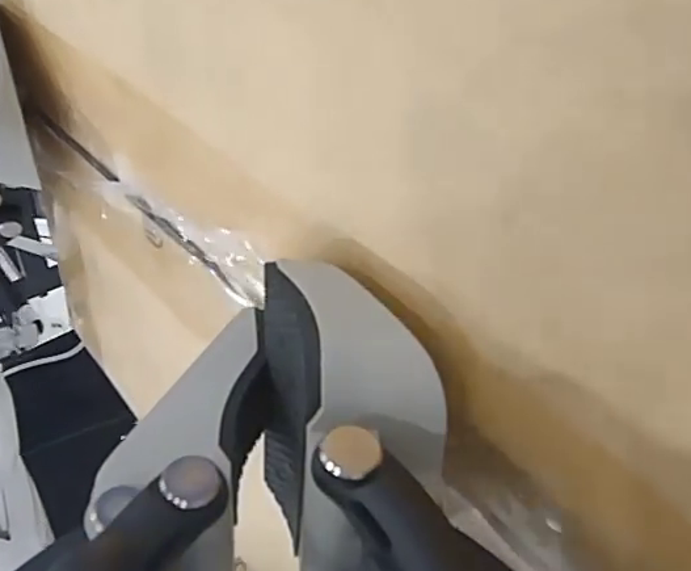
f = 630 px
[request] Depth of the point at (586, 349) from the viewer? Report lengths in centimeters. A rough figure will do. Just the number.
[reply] 8
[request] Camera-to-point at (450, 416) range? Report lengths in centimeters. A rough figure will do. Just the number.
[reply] 11
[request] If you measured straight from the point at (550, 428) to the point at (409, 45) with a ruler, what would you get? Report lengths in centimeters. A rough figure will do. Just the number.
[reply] 6
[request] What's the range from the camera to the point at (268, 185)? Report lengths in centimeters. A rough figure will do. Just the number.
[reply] 12
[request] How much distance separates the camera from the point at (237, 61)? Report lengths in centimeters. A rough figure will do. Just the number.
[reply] 11
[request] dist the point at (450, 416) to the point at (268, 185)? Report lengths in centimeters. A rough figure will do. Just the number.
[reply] 5
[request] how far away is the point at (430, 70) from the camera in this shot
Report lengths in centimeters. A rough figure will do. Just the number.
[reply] 8
